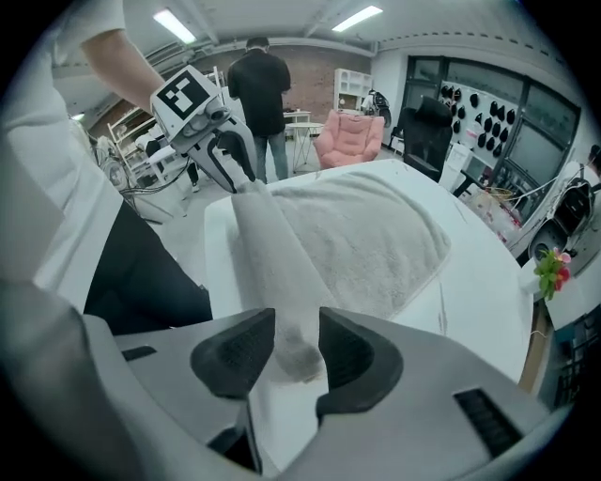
| the spot at (x=253, y=315) distance from the spot at (x=273, y=126) (centimeters) | 140.9 |
| direct distance the spot at (x=304, y=331)–the spot at (x=411, y=146) (centimeters) | 127.5 |
| the spot at (x=252, y=148) z distance from camera (centimeters) | 21.4 |
| camera-nearest of the spot at (x=253, y=315) and the spot at (x=411, y=146) | spot at (x=253, y=315) |
